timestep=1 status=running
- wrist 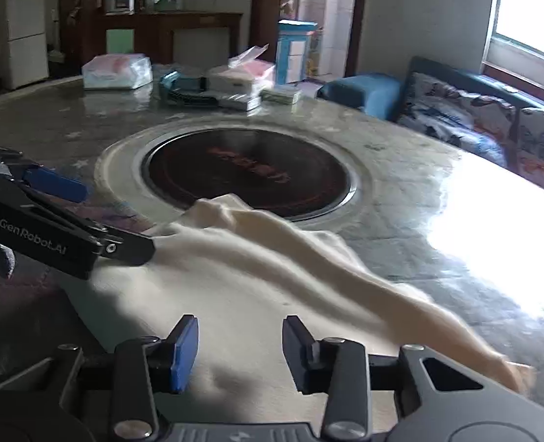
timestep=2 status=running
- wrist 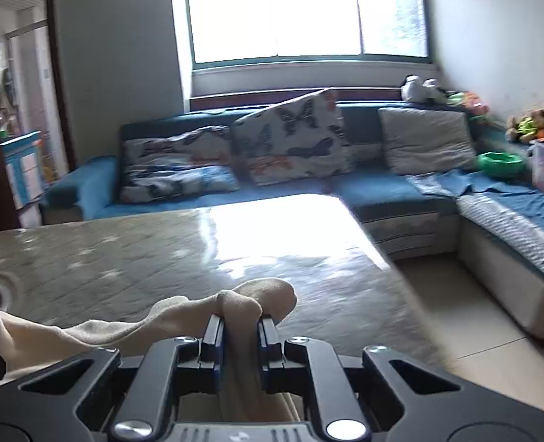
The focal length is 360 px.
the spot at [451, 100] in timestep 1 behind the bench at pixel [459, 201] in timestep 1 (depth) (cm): 128.3
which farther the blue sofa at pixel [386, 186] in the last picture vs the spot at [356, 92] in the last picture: spot at [356, 92] in the last picture
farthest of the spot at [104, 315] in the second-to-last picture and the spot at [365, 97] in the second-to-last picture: spot at [365, 97] in the second-to-last picture
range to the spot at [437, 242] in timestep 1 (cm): 31.9
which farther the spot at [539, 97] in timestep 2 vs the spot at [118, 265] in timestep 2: spot at [539, 97] in timestep 2
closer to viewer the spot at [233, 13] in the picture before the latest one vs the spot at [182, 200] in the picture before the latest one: spot at [182, 200] in the picture before the latest one
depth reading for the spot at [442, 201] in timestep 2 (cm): 157.7
